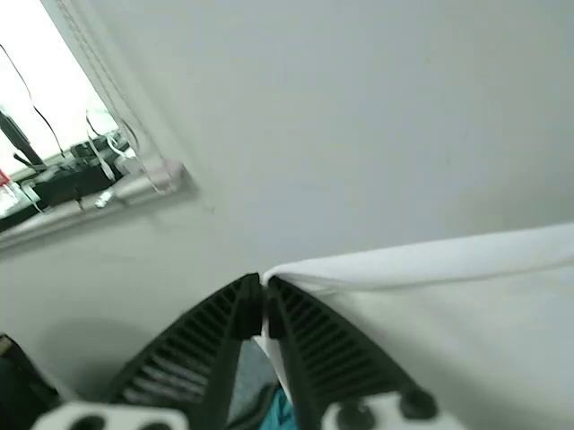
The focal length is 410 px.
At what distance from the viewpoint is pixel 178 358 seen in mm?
92

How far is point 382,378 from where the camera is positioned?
8.7 centimetres

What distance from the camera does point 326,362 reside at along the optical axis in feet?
0.30

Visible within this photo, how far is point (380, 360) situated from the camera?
9.1cm

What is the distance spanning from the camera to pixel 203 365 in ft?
0.30

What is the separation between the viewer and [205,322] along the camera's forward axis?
0.10 m
